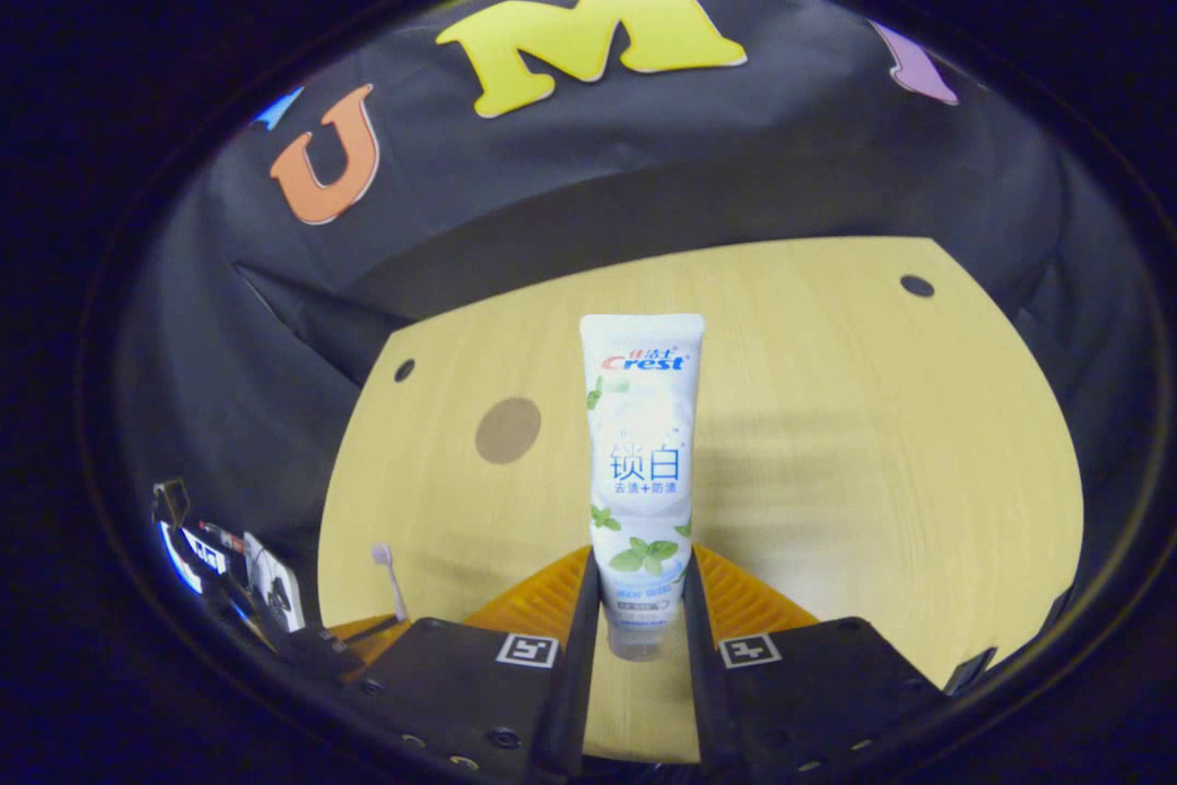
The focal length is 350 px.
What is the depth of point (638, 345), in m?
0.12
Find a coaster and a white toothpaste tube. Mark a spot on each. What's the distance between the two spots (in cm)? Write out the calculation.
Coaster: pixel (509, 430), depth ~ 41.7 cm
White toothpaste tube: pixel (639, 457), depth ~ 11.4 cm
Difference across the image ~ 16.4 cm
Depth difference = 41.7 - 11.4 = 30.3 cm
Distance = sqrt(difference across the image**2 + depth difference**2) = sqrt(16.4**2 + 30.3**2) = 34.5 cm
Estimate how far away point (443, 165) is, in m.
0.36
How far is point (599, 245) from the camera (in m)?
0.54
